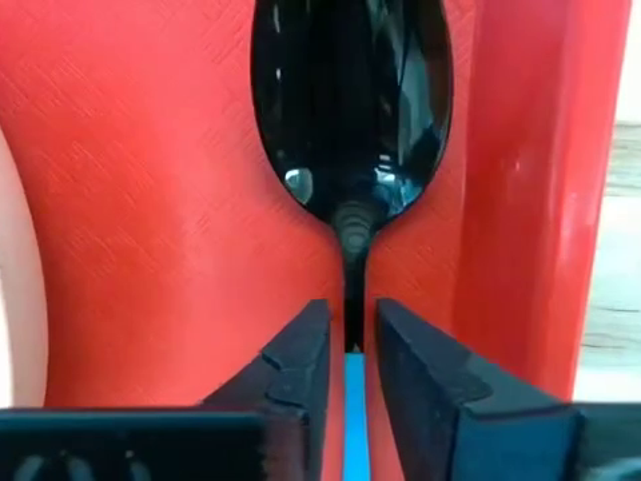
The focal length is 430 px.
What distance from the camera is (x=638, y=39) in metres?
0.094

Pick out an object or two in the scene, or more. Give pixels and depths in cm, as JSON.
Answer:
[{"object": "spoon", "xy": [350, 94], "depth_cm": 9.1}, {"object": "teal handle", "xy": [354, 368], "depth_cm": 11.0}]

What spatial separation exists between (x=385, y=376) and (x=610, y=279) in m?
0.060

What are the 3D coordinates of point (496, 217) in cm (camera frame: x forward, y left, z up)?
(9.3, -3.7, 0.5)

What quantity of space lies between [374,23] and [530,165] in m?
0.042

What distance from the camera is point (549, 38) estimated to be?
0.078m

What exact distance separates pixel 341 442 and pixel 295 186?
0.071 m

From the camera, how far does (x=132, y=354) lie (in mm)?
129

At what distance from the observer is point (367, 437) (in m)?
0.117

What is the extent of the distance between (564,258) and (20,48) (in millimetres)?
144

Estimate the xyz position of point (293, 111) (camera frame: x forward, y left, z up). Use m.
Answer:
(0.093, 0.006, 0.028)

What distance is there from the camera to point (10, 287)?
0.089 m

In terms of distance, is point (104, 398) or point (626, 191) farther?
point (104, 398)

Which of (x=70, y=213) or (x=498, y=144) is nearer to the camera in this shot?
(x=498, y=144)

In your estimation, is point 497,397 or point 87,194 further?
point 87,194

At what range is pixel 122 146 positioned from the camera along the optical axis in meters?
0.116

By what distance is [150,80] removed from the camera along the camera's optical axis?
112mm

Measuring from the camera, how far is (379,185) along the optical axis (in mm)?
96
